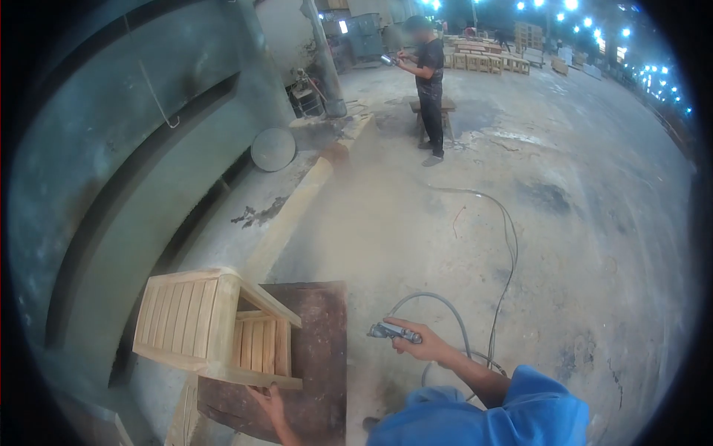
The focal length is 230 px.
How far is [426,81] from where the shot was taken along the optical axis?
172.1cm

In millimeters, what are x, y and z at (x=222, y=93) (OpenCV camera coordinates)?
(-1580, -1510, 1954)

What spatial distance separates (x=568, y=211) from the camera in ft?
4.952

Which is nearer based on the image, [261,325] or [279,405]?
[279,405]

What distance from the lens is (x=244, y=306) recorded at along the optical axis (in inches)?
43.29

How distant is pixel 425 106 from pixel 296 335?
2153 millimetres

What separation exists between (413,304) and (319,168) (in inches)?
50.87

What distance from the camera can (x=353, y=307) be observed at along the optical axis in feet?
4.995

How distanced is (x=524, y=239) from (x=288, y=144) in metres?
2.897

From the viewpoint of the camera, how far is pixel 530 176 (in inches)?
76.80

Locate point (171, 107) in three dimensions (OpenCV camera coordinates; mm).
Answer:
(-1657, -1034, 1293)

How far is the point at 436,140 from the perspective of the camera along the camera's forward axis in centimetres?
214.2

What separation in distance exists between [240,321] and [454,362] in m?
0.806

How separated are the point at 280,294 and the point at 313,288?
0.166 metres

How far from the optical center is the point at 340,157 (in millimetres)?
1933

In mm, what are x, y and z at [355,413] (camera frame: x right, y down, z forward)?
(-25, 1204, 1081)

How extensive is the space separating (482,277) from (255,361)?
1481mm

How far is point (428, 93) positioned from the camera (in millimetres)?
1809

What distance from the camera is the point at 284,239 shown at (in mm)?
1475
